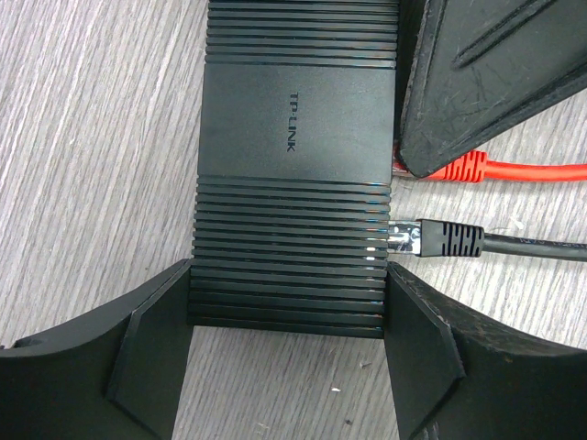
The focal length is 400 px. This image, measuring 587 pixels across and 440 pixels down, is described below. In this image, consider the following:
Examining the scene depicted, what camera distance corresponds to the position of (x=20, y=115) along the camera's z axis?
16.5 cm

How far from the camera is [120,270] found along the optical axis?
16.1 cm

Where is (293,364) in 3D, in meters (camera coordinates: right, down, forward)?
(0.000, 0.057, 0.155)

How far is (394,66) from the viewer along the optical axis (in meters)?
0.132

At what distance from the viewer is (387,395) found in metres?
0.152

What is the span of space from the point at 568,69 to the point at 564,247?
70 mm

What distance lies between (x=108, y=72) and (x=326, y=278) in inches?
4.88

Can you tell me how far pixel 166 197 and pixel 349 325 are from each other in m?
0.088

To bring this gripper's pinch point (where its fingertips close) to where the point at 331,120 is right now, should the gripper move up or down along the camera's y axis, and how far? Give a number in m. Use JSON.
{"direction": "up", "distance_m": 0.051}

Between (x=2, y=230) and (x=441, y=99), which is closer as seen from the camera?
(x=441, y=99)

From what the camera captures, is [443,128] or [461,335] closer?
[461,335]

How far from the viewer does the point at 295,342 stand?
0.509 feet

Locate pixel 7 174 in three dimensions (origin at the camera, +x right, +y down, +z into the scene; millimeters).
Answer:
(-120, -19, 165)

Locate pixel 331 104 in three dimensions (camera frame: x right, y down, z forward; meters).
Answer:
(0.013, -0.038, 0.131)

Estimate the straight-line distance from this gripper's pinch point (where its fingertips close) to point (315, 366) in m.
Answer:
0.041

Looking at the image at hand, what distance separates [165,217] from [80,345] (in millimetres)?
94

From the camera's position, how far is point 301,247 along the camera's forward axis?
12.9cm

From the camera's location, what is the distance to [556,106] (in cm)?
15.2

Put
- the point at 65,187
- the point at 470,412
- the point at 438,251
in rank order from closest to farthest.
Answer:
the point at 470,412, the point at 438,251, the point at 65,187

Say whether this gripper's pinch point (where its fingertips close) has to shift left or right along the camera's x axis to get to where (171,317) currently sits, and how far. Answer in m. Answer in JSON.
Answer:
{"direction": "left", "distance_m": 0.031}

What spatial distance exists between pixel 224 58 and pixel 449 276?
115 mm

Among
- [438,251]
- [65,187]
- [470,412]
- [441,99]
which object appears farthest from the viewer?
[65,187]

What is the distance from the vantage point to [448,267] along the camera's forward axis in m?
0.152

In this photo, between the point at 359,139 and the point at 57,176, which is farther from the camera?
the point at 57,176

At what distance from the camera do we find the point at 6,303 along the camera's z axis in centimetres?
16.3

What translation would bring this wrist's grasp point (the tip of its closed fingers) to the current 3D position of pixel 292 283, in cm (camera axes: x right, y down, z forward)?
(0.3, 0.2, -2.0)

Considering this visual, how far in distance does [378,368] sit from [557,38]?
0.396 ft
